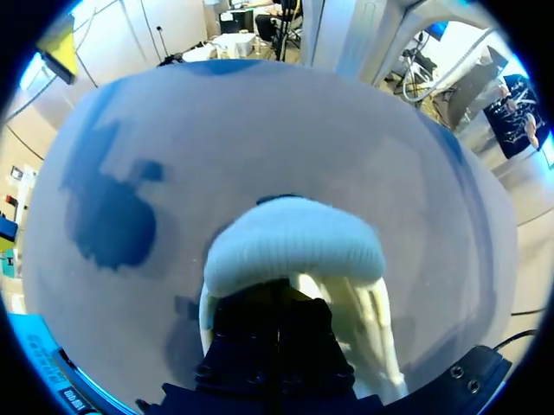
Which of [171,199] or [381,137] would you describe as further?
[381,137]

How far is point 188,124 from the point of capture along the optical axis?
0.602 feet

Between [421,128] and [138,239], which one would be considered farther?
[421,128]

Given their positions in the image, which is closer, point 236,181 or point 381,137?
point 236,181

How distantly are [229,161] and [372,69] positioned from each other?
0.606m

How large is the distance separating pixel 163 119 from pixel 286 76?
0.185 meters

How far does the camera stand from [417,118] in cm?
21.3

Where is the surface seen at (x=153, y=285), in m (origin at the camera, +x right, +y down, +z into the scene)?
(-0.112, 0.068, 0.130)

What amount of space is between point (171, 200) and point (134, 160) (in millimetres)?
90

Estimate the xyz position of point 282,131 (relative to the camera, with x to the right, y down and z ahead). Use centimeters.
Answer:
(0.7, -8.5, 18.1)

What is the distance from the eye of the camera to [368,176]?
170 mm

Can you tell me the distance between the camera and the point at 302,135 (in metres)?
0.181

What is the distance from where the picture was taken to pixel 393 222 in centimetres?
15.7

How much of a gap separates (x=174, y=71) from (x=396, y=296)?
18.71 inches

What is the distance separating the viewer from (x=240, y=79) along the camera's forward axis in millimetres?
212

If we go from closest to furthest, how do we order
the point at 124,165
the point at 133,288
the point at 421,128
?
the point at 133,288 < the point at 124,165 < the point at 421,128

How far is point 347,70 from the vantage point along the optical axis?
0.415 m

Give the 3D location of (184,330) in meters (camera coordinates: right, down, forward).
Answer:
(-0.079, 0.104, 0.121)

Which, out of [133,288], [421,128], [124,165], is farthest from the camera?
[421,128]

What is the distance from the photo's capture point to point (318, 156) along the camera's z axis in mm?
173

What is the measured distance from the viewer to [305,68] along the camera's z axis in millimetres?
228

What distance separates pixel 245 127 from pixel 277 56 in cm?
107.0

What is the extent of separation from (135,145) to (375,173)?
0.957 feet
